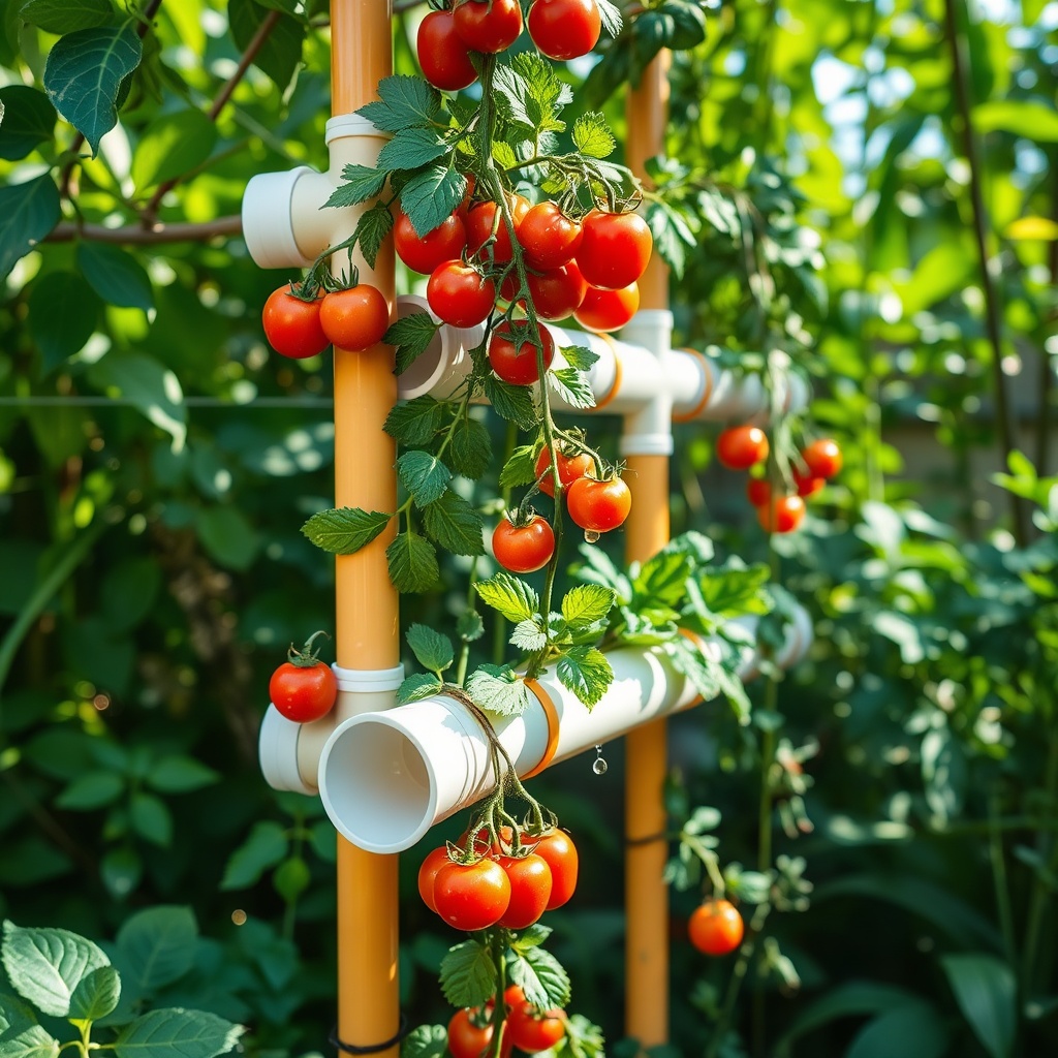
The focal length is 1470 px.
Compute the real length of the cluster of red tomatoes @ (501, 880). [centimeters] No need to be exact.
=> 8
Compute the real length of the ripe red tomato @ (559, 865). [centimeters] No need to be exact.
=> 4
Compute the real length of the small cherry tomato @ (443, 53). [centimeters] No need to be exact.
=> 4
